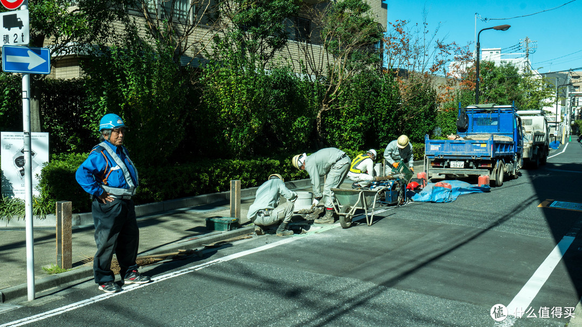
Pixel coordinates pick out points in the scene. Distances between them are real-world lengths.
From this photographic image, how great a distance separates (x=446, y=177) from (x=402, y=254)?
1091 centimetres

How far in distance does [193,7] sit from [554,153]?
111ft

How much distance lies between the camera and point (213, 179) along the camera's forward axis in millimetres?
11797

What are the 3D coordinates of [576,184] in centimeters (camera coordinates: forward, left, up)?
(1571, -953, -69)

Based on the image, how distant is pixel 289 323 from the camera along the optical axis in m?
4.24

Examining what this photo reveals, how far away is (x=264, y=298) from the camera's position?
192 inches

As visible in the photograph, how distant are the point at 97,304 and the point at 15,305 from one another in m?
0.85

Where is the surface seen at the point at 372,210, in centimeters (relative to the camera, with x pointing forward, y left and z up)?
(859, -149, -86)

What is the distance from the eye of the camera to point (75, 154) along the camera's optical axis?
1052 cm

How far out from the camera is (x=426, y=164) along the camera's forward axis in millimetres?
15516

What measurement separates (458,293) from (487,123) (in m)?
15.0

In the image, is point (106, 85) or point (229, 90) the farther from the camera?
point (229, 90)

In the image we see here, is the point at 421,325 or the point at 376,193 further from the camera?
the point at 376,193

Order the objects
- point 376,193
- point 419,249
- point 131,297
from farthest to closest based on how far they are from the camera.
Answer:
point 376,193
point 419,249
point 131,297

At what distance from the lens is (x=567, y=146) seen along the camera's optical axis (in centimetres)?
5200

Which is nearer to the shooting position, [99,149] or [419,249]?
[99,149]

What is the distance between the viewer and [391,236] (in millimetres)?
7836

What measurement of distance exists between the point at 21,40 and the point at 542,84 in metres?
55.8

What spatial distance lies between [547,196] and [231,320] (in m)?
11.4

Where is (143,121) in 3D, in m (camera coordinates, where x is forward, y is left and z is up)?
(10.16, 3.18, 0.90)

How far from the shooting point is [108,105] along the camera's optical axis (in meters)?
9.73

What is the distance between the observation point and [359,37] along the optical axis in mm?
18750

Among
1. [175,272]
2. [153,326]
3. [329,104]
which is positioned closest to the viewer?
[153,326]
